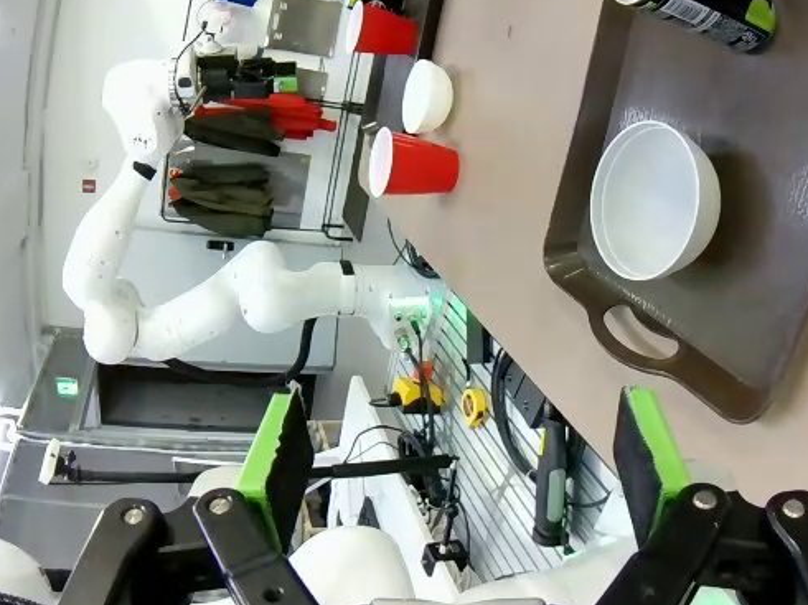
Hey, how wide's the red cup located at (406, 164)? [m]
Approximately 0.077 meters.

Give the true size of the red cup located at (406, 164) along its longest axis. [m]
I'd say 0.127 meters.

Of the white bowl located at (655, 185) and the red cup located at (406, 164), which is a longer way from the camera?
The red cup is the farther one.

